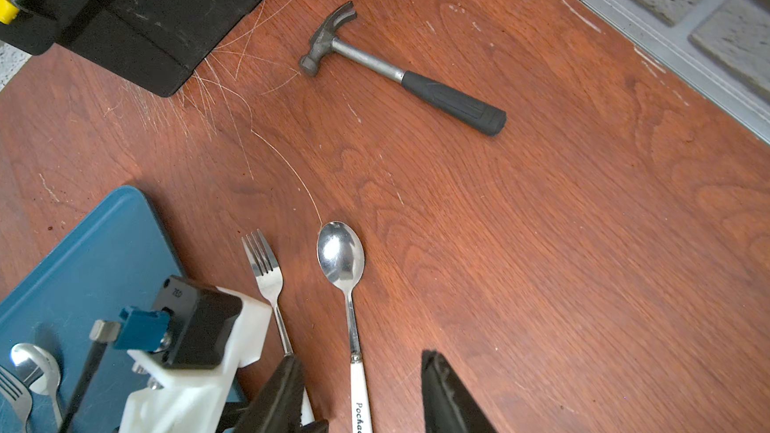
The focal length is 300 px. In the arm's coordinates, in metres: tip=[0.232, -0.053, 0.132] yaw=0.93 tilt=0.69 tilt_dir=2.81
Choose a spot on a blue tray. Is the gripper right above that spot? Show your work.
Blue tray: at (107, 268)
Going straight down, the gripper lands at: (411, 314)
Gap right in the image: about -0.296 m
Gap up in the image: about 0.029 m
Image right, in the arm's axes = (cos(yaw), sin(yaw)) = (cos(0.93), sin(0.93)) = (0.598, 0.802)
Image up, in the arm's axes = (-sin(yaw), cos(yaw)) = (-0.802, 0.598)
Move = gap right * image right + gap up * image up = -0.296 * (0.598, 0.802) + 0.029 * (-0.802, 0.598) = (-0.200, -0.220) m
New position = tip + move = (0.232, -0.053) + (-0.200, -0.220) = (0.032, -0.273) m
Length of the move = sqrt((-0.200)^2 + (-0.220)^2) = 0.297 m
Lined up (within 0.02 m)? 0.297 >= 0.02, so no
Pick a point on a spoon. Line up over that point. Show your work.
Spoon: at (339, 246)
Going straight down, the gripper lands at: (411, 314)
Gap right in the image: about -0.050 m
Gap up in the image: about 0.045 m
Image right, in the arm's axes = (cos(yaw), sin(yaw)) = (cos(0.93), sin(0.93)) = (0.598, 0.802)
Image up, in the arm's axes = (-sin(yaw), cos(yaw)) = (-0.802, 0.598)
Move = gap right * image right + gap up * image up = -0.050 * (0.598, 0.802) + 0.045 * (-0.802, 0.598) = (-0.066, -0.013) m
New position = tip + move = (0.232, -0.053) + (-0.066, -0.013) = (0.166, -0.066) m
Length of the move = sqrt((-0.066)^2 + (-0.013)^2) = 0.067 m
Lined up before the move (within 0.02 m)? 0.067 >= 0.02, so no
